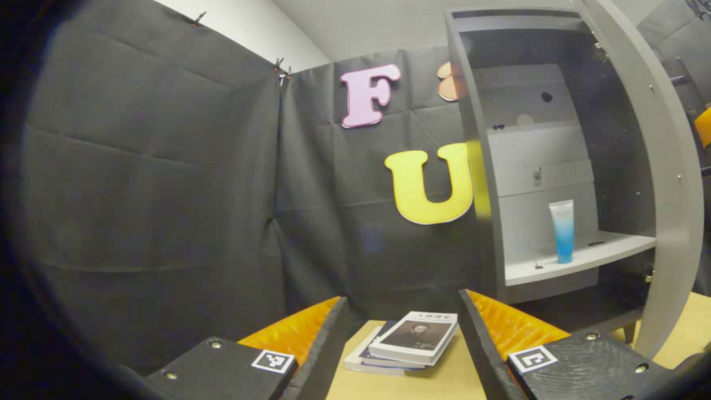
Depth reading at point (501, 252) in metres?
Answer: 0.385 metres
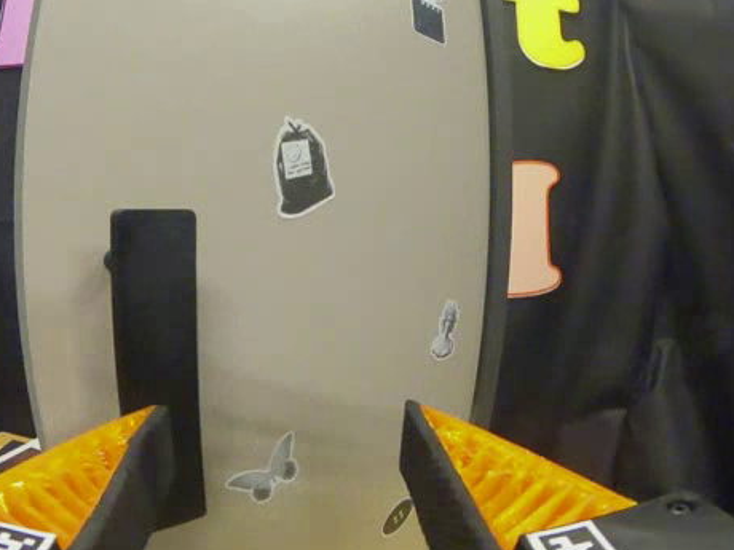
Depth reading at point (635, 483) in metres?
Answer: 0.957 metres
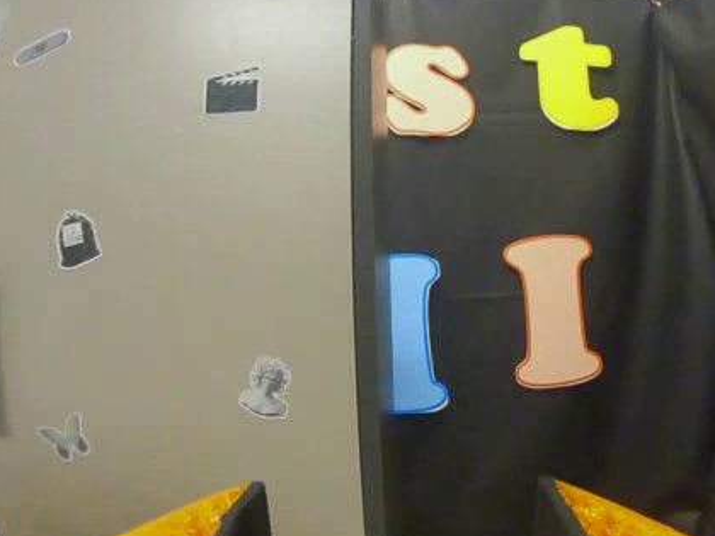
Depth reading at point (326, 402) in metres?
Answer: 0.389 metres
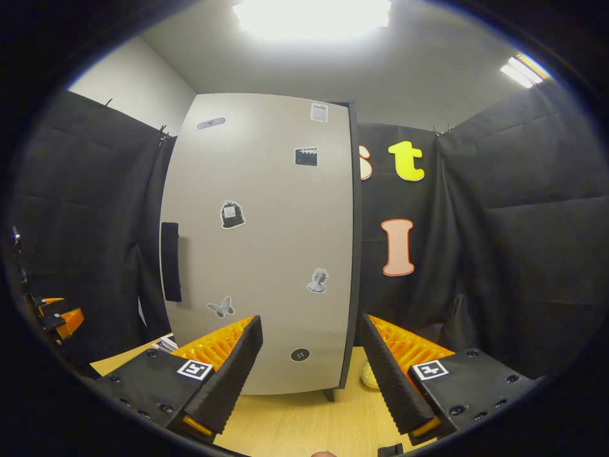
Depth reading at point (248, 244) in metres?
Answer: 0.341 metres
